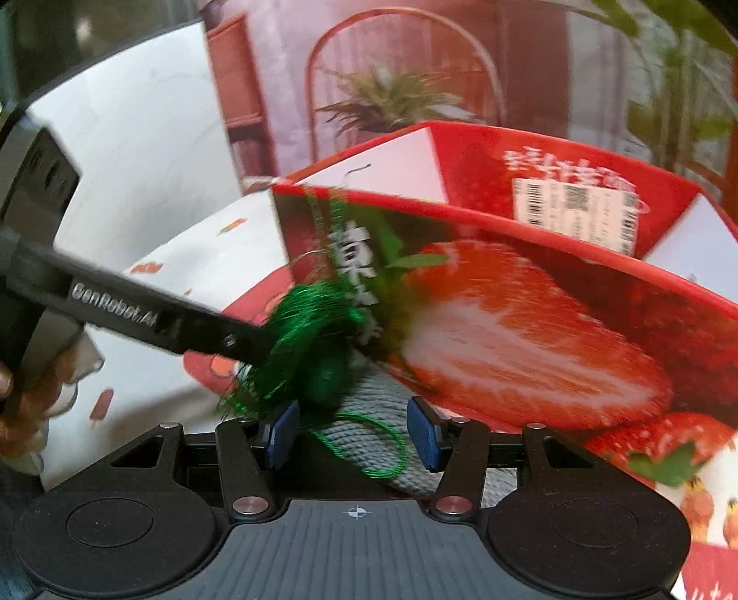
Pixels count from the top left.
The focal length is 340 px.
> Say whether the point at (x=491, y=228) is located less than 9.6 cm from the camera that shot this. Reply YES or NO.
NO
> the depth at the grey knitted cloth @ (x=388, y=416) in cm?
18.4 cm
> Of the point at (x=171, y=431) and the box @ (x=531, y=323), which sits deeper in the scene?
the box @ (x=531, y=323)
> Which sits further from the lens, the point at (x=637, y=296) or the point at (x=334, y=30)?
the point at (x=334, y=30)
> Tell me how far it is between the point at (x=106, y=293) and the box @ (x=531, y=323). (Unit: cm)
18.6 cm
